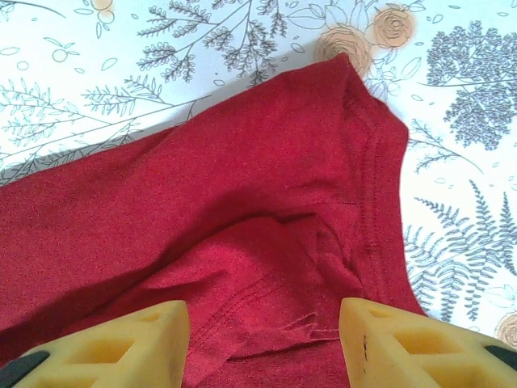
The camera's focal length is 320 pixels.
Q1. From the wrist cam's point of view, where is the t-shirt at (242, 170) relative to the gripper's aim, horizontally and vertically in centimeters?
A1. Left by 1.1 cm; up by 0.5 cm.

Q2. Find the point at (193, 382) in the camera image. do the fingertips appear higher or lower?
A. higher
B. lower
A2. A

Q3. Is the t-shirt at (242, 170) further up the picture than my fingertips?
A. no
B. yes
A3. B

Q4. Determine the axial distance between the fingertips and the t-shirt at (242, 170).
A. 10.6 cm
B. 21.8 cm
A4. A

